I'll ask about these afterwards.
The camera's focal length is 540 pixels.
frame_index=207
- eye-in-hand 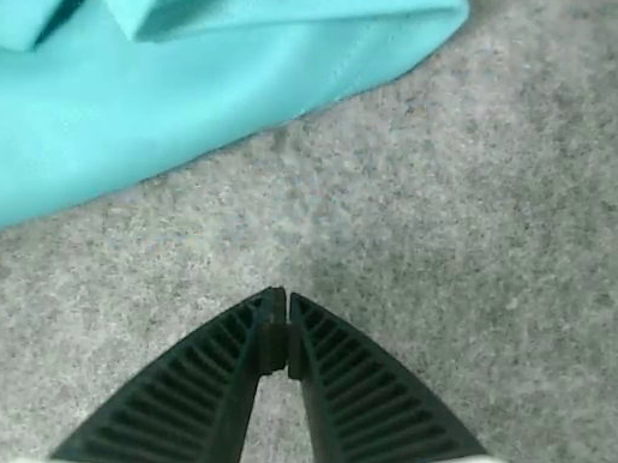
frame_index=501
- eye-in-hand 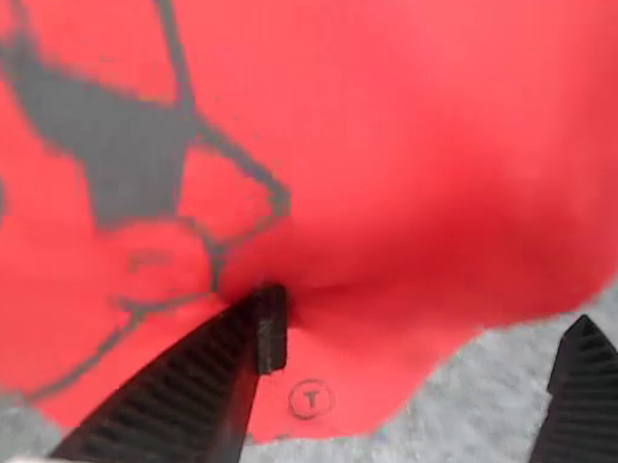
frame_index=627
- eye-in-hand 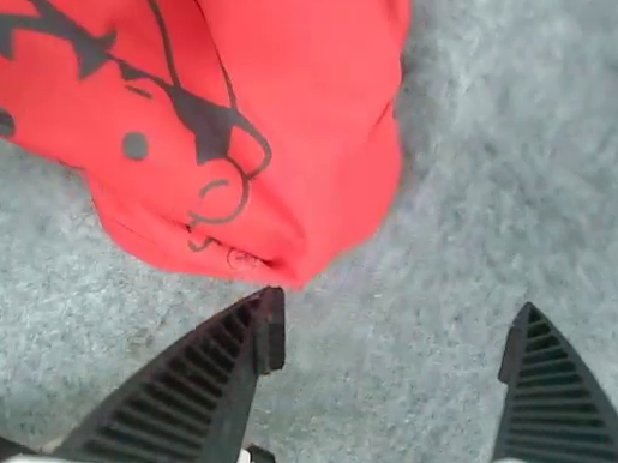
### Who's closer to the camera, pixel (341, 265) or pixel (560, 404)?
Pixel (560, 404)

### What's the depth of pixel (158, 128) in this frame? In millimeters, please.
171 millimeters

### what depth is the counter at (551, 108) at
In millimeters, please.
241 millimeters

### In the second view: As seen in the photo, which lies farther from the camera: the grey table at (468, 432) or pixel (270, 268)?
The grey table at (468, 432)

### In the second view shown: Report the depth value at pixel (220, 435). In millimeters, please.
89 millimeters

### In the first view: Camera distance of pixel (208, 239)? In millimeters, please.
141 millimeters

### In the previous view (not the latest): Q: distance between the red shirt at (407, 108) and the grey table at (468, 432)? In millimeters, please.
105 millimeters

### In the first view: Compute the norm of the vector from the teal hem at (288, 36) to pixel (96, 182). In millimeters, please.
61 millimeters

